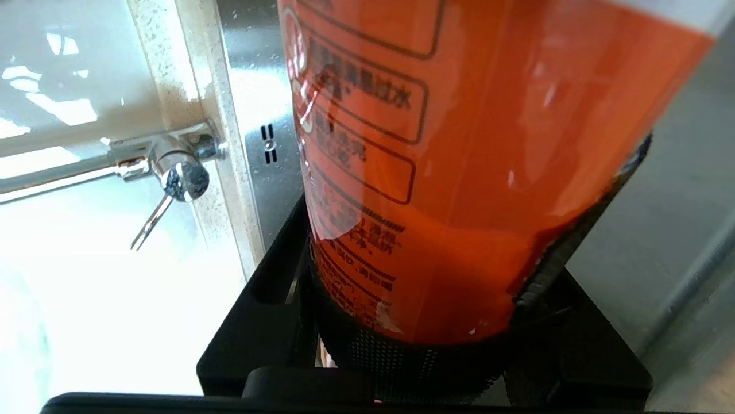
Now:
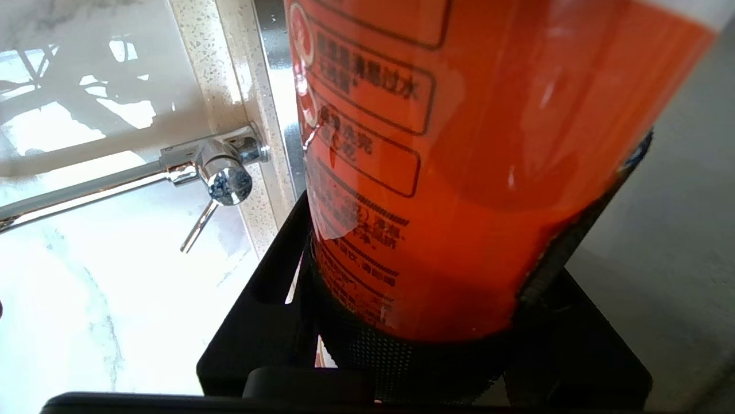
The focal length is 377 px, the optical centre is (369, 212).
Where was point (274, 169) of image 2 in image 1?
[232, 167]
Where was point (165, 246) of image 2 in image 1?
[110, 247]
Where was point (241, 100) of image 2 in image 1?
[197, 97]
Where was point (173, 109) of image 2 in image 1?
[122, 103]
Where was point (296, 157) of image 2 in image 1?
[254, 155]
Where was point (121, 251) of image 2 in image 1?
[59, 252]
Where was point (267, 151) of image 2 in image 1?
[225, 149]
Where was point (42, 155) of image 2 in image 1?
out of view
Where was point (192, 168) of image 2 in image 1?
[144, 163]
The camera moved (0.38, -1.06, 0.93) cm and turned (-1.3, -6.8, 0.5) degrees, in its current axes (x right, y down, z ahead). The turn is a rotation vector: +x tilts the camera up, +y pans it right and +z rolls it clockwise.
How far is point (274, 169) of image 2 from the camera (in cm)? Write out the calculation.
Same point in image 1: (232, 167)
Lens distortion: small
Without the rotation = (232, 167) rotated by (1.3, 6.8, -0.5) degrees = (280, 161)
Disparity in y = 161 - 169 = -8 px, too small to triangulate
Depth by eye ≈ 44.1 cm
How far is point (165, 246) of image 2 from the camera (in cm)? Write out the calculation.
Same point in image 1: (110, 247)
Lens distortion: small
Without the rotation = (110, 247) rotated by (1.3, 6.8, -0.5) degrees = (172, 238)
Disparity in y = 238 - 246 = -8 px, too small to triangulate
Depth by eye ≈ 53.0 cm
